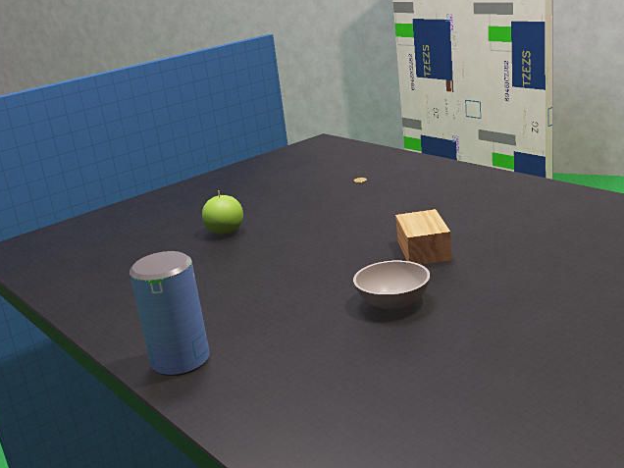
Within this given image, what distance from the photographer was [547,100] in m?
2.224

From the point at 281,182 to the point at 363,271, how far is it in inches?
19.44

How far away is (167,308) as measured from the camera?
80.2 centimetres

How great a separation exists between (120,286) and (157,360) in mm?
269

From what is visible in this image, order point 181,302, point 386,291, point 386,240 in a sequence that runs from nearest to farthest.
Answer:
point 181,302, point 386,291, point 386,240

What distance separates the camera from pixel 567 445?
2.160 ft

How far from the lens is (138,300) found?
810 mm

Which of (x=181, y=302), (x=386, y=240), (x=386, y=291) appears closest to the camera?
(x=181, y=302)

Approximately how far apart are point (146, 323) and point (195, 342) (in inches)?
2.22

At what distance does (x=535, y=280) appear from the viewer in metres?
0.943

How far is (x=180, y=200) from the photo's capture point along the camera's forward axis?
1384 mm

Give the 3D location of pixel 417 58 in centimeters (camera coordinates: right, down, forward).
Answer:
(34.7, -57.7, 254.7)

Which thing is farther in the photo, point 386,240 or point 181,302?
point 386,240

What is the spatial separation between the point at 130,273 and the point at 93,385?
0.926m

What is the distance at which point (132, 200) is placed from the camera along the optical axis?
141.6 centimetres

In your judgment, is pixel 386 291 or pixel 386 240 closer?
pixel 386 291

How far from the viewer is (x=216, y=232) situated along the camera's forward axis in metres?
1.187

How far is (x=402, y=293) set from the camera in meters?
0.881

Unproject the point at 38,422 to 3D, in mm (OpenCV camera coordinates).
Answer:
(-560, 386, 1586)

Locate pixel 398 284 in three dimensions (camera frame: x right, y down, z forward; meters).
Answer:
(0.107, 0.062, 0.957)

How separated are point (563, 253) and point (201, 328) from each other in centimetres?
47.9

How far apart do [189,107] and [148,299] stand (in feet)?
2.991
